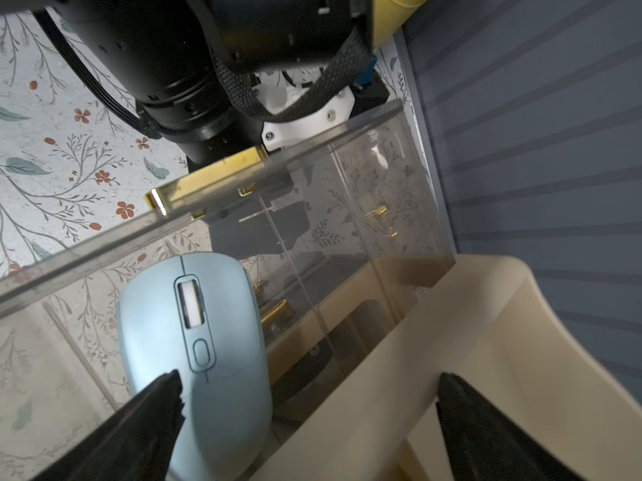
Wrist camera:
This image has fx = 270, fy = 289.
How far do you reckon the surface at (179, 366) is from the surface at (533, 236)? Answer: 0.466 meters
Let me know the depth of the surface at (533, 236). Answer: 0.395 meters
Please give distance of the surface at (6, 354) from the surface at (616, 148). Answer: 0.628 meters
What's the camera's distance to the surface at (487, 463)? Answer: 0.080 meters
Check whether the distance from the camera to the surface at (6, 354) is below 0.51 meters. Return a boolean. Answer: true
